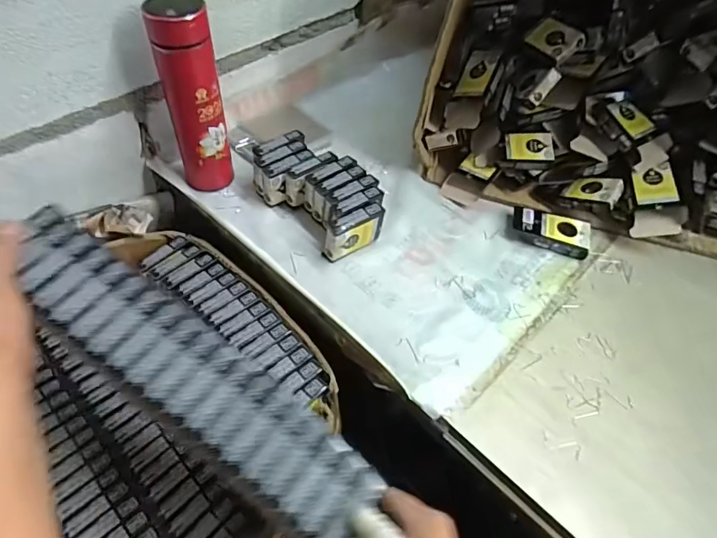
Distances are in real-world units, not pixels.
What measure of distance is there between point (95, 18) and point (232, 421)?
431 millimetres

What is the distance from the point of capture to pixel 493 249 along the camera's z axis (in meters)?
0.598

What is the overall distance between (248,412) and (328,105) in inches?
23.10

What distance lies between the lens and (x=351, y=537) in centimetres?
32.4

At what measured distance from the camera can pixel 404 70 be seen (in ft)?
2.895

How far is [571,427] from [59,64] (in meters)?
0.633

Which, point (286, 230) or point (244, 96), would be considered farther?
point (244, 96)

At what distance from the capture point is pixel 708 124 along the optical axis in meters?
0.619

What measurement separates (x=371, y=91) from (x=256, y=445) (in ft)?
2.287

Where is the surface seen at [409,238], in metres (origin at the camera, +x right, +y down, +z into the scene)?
(0.064, -0.039, 0.588)

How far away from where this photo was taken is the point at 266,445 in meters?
0.333

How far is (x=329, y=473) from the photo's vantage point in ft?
1.111

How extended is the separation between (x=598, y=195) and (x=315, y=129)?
40.0 cm

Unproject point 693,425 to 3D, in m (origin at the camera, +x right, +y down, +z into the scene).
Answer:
(0.340, 0.159, 0.482)

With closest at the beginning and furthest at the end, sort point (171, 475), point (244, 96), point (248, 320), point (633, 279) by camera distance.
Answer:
point (171, 475) → point (248, 320) → point (633, 279) → point (244, 96)

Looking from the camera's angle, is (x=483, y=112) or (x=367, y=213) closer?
(x=367, y=213)

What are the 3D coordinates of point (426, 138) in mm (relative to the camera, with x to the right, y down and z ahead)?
(96, -186, 656)

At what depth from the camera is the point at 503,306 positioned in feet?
1.770

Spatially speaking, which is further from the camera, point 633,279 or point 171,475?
point 633,279

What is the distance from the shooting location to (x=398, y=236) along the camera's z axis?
0.588 meters

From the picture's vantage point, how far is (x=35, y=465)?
0.980ft

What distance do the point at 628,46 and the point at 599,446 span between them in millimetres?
523

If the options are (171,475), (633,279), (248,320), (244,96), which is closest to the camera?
(171,475)
